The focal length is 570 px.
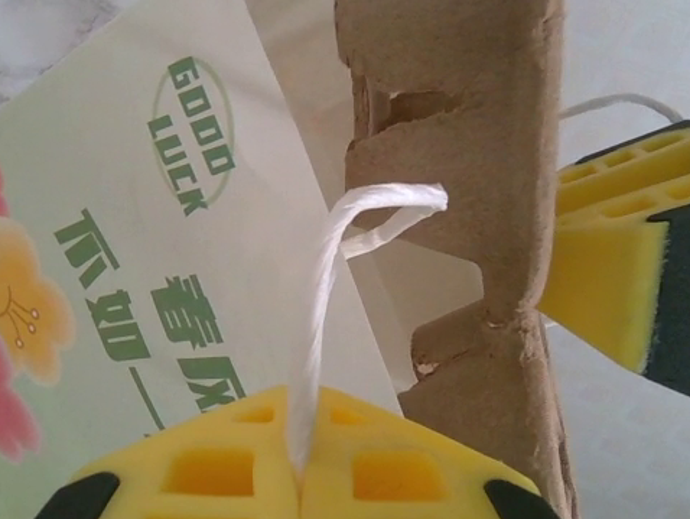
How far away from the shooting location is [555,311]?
141 mm

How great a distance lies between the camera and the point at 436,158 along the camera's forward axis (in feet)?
0.397

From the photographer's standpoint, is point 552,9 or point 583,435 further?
point 583,435

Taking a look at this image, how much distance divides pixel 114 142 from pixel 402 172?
0.246ft

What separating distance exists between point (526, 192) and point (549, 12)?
31mm

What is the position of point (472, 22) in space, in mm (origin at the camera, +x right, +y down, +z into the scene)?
(23, -43, 104)

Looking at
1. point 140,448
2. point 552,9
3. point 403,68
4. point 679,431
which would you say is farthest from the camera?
point 679,431

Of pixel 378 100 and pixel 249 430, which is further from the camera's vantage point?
pixel 378 100

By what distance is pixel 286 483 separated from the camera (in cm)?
6.2

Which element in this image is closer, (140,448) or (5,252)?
(140,448)

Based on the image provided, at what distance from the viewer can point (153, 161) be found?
139 mm

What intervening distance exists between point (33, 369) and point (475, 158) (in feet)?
0.542

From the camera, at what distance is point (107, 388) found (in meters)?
0.175

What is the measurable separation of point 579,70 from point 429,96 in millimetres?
475

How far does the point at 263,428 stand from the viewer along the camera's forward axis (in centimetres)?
7.4

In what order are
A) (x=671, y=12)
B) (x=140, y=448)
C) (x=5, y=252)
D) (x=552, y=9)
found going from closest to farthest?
(x=140, y=448) < (x=552, y=9) < (x=5, y=252) < (x=671, y=12)

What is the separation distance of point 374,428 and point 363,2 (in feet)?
0.280

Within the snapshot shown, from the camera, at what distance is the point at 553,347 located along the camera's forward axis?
639 millimetres

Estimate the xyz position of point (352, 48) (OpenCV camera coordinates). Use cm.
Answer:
(0.2, -4.6, 12.2)

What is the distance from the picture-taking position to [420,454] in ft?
0.230

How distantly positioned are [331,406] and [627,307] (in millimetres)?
76

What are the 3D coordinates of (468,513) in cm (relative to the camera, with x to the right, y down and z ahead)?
(1.2, 2.5, 5.9)

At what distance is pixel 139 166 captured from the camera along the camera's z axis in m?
0.141
